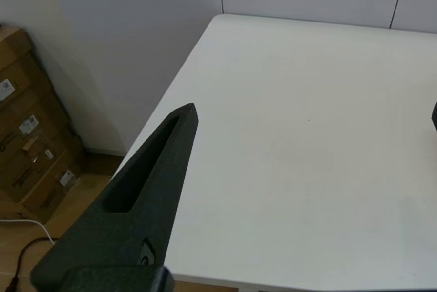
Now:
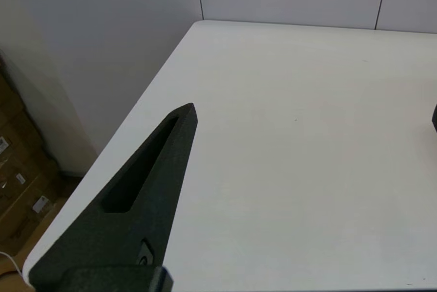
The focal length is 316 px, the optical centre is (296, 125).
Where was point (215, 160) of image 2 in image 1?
[233, 156]
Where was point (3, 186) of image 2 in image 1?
[34, 160]
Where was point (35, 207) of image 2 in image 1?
[62, 181]
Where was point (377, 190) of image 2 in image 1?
[379, 191]
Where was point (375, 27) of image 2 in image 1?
[390, 26]
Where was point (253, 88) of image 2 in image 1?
[269, 86]
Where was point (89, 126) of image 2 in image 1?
[111, 108]
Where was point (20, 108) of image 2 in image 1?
[49, 88]
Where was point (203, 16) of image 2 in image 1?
[223, 10]
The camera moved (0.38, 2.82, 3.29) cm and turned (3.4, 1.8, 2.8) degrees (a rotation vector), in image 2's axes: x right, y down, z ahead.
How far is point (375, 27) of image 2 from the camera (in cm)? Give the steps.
Match in image 1: (390, 26)
Lens distortion: small
Without the rotation = (390, 26) rotated by (-3.4, -1.8, -2.8) degrees = (373, 43)
Disparity in y = 43 - 27 = 16 px
Pixels from centre = 43 - 125 = -82 px
Depth = (focal length * move down - pixels from centre * move ahead) / disparity = (316 * 2.82 - (-82) * 3.29) / 16 = (891.12 - (-269.78)) / 16 = 1160.9 / 16 = 72.6 cm
